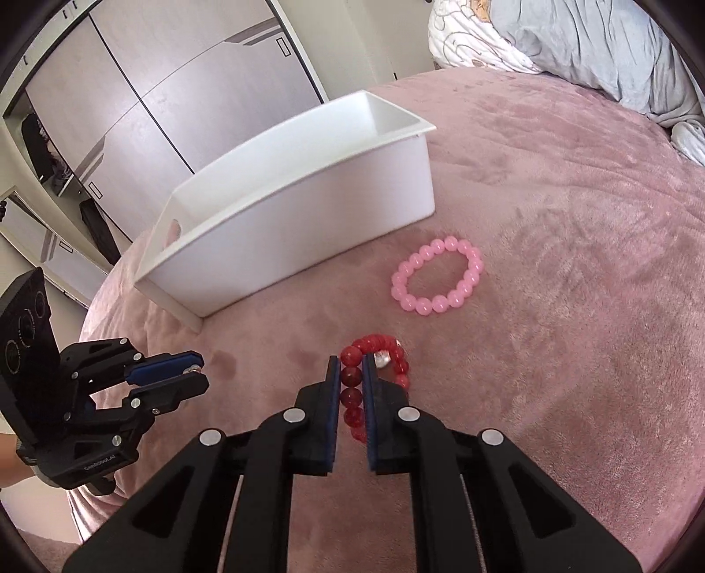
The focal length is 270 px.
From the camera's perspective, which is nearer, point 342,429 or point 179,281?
point 342,429

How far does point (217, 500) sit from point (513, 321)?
7.13 inches

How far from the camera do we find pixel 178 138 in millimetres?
1156

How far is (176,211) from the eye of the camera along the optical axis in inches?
11.47

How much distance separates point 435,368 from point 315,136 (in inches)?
11.73

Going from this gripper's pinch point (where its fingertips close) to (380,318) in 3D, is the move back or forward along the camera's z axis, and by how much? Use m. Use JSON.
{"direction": "forward", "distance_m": 0.069}

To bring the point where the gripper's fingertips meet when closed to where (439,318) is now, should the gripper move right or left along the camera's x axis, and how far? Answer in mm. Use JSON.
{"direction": "right", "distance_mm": 59}

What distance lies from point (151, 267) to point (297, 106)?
1643mm

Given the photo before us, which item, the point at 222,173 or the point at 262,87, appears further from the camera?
the point at 262,87

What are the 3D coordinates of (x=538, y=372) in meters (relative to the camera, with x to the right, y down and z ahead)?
(0.112, 0.048, 0.130)

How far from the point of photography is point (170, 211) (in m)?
0.277

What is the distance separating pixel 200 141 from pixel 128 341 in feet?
5.302

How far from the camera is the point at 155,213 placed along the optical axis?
4.531 ft

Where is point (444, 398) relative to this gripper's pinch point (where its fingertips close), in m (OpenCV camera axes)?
(0.054, 0.027, 0.017)

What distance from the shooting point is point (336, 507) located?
0.124 metres

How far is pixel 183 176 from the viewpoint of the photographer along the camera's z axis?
132.9cm

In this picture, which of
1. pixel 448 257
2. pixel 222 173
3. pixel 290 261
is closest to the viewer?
pixel 448 257

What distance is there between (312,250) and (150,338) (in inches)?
10.00

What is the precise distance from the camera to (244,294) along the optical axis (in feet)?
0.863

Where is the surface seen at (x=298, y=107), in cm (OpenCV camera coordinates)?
(-33.4, -115.0, 137.5)

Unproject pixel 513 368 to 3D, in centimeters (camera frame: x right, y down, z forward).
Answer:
(9.8, 4.6, 13.9)

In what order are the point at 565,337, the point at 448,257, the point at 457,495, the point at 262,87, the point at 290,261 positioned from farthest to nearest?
the point at 262,87 → the point at 290,261 → the point at 448,257 → the point at 565,337 → the point at 457,495

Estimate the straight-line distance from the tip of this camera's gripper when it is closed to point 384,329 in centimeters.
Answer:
6.7

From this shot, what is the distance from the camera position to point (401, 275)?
21.1 cm

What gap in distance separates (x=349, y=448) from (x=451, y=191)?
255 mm

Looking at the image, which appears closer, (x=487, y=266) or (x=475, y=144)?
(x=487, y=266)

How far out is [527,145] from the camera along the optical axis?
274mm
